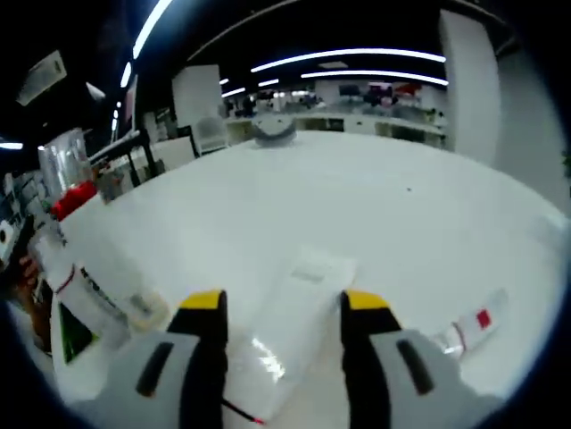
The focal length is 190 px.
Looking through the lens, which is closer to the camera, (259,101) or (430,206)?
(430,206)

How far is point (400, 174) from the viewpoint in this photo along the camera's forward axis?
0.36 metres

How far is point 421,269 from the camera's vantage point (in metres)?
0.14

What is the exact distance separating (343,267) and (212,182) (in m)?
0.33

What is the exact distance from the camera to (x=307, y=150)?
0.56 m

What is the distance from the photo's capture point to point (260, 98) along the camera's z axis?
4.73m

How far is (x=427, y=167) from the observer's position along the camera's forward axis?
0.41 m

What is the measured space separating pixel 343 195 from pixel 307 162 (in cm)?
19.4

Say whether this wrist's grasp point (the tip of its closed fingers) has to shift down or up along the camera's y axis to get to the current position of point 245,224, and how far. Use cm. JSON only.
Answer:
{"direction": "up", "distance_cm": 3.9}

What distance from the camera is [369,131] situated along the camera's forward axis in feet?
6.08

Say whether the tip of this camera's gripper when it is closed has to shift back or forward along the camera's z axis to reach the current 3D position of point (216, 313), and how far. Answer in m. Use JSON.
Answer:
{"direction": "back", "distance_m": 0.045}

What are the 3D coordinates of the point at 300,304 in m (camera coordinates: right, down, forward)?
(0.013, 0.072, 0.134)

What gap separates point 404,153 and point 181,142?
1936 millimetres

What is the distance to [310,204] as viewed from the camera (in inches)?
10.64

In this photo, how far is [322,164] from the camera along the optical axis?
1.399ft

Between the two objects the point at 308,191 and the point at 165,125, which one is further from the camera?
the point at 165,125

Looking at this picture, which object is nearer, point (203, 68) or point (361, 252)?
point (361, 252)

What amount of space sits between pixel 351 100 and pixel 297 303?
5.22 m

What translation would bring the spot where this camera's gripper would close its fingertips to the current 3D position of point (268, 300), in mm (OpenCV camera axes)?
(-24, 16, 11)

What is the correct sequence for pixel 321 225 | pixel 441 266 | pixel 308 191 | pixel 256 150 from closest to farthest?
1. pixel 441 266
2. pixel 321 225
3. pixel 308 191
4. pixel 256 150

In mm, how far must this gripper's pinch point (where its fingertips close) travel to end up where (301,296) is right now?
18

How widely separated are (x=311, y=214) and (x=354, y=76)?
207.08 inches

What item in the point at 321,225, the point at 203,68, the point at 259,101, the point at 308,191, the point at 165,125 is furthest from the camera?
the point at 259,101

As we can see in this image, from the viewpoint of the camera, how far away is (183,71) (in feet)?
10.43

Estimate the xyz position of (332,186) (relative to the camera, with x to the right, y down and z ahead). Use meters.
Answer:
(0.084, -0.046, 0.319)

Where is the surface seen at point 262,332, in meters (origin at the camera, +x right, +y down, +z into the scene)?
(-0.015, 0.086, 0.115)

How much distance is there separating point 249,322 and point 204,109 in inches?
197.93
